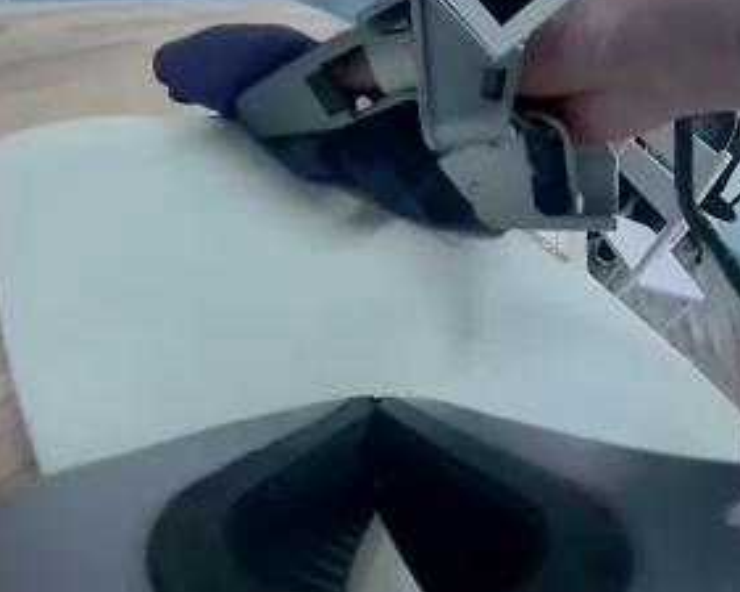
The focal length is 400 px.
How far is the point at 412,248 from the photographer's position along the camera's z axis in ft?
0.579

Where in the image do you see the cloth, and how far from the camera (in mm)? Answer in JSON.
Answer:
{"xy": [222, 61], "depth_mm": 163}

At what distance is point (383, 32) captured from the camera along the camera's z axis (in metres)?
0.117

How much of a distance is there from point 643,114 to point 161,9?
62.5 centimetres

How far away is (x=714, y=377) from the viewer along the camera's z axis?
1.680 meters

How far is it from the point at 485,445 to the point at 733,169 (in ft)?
12.273

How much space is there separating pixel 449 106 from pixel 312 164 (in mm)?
88

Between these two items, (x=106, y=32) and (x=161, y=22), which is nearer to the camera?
(x=106, y=32)

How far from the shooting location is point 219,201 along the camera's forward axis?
0.162 m

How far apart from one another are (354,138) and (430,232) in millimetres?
60

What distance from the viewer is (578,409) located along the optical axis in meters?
0.150

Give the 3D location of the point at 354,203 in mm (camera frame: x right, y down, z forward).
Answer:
(-8, -45, 193)

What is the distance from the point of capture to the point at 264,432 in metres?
0.091

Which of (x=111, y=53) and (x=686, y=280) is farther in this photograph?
(x=686, y=280)

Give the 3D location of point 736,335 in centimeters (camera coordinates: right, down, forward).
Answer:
(230.5, 37.2, 204.5)

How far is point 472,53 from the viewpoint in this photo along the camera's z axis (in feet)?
0.338

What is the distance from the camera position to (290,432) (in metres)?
0.092
